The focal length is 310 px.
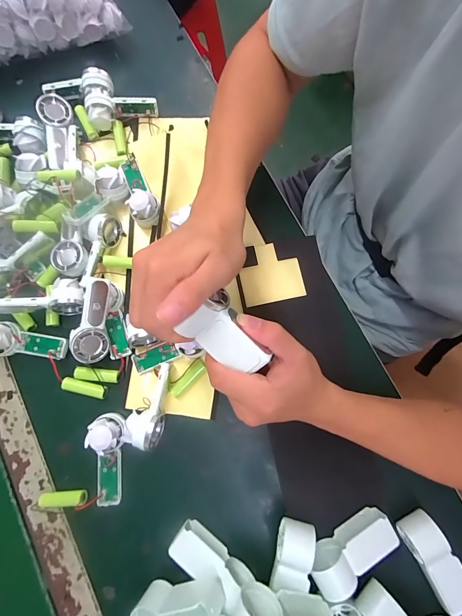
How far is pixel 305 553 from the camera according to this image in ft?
0.97

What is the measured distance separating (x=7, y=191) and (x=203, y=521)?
0.45 metres

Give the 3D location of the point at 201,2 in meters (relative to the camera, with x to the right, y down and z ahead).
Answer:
(-0.077, -0.783, 0.783)

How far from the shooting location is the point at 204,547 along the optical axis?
0.32 meters

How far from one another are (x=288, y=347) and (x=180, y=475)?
8.36 inches

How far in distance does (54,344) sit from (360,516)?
0.39 metres

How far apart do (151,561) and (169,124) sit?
0.53 metres

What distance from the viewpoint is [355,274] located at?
0.46 m

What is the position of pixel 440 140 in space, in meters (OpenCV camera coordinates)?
(0.159, -0.127, 0.233)

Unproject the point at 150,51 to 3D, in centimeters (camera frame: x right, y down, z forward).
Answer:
(-12.0, -38.3, 45.6)

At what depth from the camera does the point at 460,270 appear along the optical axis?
0.29m

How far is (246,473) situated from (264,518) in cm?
5.0

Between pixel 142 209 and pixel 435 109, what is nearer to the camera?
pixel 435 109

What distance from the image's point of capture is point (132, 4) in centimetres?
46.9

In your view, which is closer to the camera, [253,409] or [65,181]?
[253,409]

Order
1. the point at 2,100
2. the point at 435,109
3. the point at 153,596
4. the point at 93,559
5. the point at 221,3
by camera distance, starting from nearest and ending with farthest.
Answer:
the point at 435,109
the point at 153,596
the point at 93,559
the point at 2,100
the point at 221,3

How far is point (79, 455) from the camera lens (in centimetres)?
34.8

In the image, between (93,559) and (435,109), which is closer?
(435,109)

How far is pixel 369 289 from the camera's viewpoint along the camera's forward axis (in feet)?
1.52

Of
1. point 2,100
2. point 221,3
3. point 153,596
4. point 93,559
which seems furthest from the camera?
point 221,3

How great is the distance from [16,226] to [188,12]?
799 millimetres

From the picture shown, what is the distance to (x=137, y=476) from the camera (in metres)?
0.35

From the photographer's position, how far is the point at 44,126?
39.1cm
